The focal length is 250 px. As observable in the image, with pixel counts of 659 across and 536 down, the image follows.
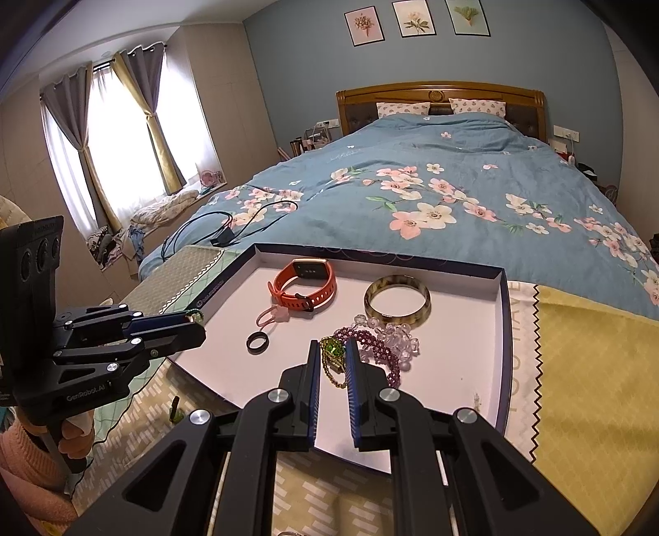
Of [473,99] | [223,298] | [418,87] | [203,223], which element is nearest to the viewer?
[223,298]

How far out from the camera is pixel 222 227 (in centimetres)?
73.3

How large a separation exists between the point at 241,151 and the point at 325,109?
95.7 cm

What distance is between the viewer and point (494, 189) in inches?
24.24

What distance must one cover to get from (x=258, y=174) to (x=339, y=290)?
3.837 feet

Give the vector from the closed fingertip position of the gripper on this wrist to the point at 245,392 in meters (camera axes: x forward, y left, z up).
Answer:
(0.059, 0.072, -0.052)

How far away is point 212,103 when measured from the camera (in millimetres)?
1771

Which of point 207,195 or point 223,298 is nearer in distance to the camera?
point 223,298

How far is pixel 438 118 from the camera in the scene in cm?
138.6

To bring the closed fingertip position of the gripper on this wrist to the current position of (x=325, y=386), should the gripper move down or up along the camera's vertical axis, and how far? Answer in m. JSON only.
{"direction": "down", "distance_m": 0.040}

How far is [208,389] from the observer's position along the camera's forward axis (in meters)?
0.171

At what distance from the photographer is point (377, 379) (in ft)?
0.300

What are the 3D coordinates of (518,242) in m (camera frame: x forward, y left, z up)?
(0.376, -0.354, 0.082)

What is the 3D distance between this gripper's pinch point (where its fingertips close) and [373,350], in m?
0.069

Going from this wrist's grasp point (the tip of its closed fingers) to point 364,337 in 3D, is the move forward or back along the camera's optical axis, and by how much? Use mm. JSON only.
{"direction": "forward", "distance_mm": 63}

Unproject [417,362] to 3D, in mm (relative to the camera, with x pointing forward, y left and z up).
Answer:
(181, -66, -59)

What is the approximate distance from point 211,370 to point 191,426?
6.75 inches

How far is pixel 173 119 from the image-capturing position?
1.750 m

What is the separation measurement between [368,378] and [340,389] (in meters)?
0.097

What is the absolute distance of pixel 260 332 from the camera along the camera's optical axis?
23.5 cm

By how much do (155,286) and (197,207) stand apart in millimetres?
2011

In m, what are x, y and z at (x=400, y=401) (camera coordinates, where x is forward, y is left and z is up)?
(0.075, -0.023, -0.038)

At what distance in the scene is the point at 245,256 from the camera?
1.032 ft

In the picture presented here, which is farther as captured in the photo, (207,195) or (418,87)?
(207,195)

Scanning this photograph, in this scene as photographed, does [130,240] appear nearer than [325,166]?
No

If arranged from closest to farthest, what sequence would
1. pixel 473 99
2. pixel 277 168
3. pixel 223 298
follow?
pixel 223 298
pixel 277 168
pixel 473 99

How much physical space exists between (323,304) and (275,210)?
63.7 centimetres
